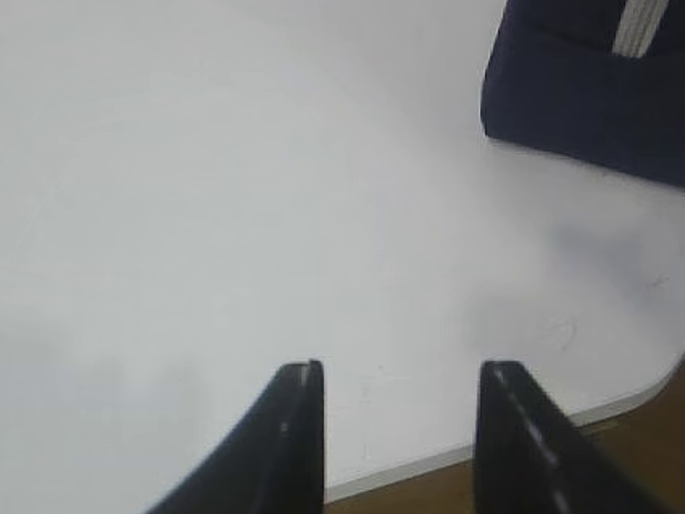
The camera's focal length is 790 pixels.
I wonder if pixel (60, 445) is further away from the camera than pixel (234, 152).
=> No.
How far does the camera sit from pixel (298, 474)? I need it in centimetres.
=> 9.5 cm.
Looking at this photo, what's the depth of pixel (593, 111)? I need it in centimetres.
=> 39.5 cm.
